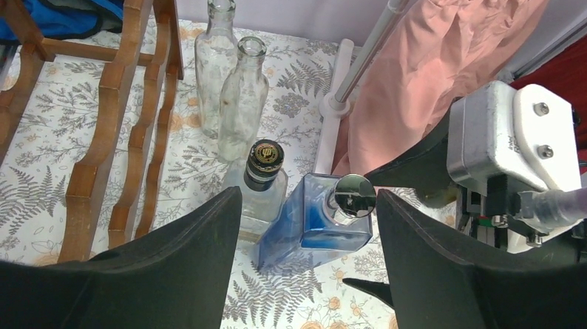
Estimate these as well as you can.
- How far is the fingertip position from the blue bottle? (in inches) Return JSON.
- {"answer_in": 4.1}
